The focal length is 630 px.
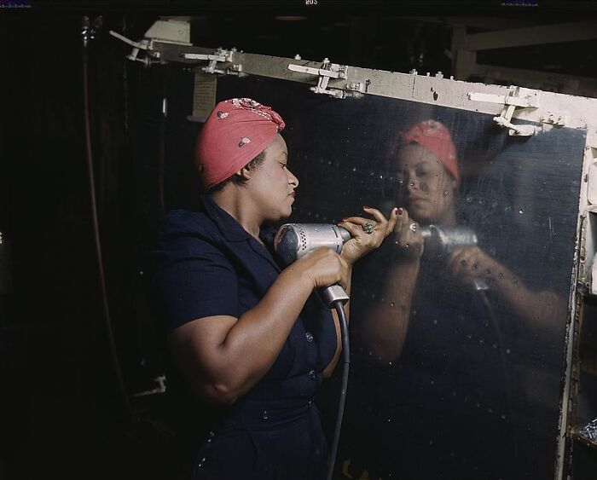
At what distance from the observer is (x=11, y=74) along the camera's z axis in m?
3.41

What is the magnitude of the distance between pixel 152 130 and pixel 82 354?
1658mm

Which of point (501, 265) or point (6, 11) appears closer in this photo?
point (501, 265)

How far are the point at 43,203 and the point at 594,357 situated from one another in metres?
3.20

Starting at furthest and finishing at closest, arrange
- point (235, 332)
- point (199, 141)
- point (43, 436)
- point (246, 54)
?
point (43, 436), point (246, 54), point (199, 141), point (235, 332)

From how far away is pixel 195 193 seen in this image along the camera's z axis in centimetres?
258

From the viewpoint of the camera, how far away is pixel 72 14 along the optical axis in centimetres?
200

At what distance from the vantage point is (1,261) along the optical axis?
223 centimetres

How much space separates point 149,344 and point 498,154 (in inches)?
91.5

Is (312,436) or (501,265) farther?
(312,436)

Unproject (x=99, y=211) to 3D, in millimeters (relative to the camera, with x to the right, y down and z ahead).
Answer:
(-1138, -166, 3576)

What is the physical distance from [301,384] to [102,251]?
2.28 meters

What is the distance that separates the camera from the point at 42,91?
3.47 metres

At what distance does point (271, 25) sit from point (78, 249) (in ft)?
7.07

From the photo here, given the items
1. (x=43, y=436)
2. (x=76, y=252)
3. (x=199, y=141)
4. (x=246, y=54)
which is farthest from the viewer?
(x=76, y=252)

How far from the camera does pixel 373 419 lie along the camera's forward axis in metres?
1.93

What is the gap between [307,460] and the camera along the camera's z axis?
1.85 meters

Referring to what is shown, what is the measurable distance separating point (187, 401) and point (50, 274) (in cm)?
230

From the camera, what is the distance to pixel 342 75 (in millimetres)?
1836

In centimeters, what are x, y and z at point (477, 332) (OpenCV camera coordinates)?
(46, 24, 162)

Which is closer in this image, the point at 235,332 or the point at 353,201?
the point at 235,332

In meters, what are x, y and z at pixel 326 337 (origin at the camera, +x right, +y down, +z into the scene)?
(0.08, 0.28, 1.83)

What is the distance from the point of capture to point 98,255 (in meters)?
3.07
